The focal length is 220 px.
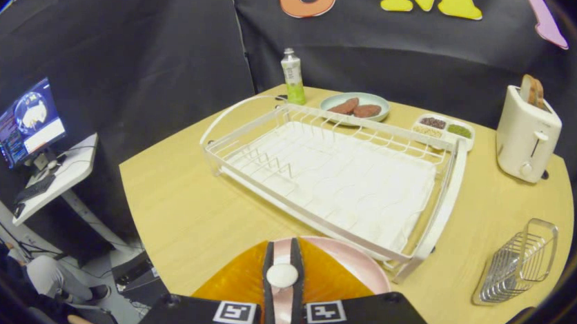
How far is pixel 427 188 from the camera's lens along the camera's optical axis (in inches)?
12.94

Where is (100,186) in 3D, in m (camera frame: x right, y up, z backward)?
(-0.901, -0.146, -0.771)

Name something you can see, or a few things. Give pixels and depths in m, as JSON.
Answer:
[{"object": "bottle", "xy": [291, 76], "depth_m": 0.638}]

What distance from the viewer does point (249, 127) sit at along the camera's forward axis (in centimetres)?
49.9

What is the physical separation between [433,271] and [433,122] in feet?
1.546

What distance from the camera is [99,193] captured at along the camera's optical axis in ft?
2.546

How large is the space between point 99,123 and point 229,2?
87.0 centimetres

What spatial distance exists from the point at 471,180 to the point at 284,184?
377mm

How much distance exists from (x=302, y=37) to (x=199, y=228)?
0.856m

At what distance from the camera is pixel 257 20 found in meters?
0.827

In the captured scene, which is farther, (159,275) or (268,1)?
(268,1)

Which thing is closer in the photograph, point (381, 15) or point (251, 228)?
point (251, 228)

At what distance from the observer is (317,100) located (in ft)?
2.464

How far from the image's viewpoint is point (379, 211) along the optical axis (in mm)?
306

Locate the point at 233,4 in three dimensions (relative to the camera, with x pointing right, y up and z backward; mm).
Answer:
(-262, 874, -782)

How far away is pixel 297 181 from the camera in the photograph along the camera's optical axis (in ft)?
1.263

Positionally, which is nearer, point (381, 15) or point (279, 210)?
point (279, 210)

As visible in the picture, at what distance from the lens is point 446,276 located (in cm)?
18.7
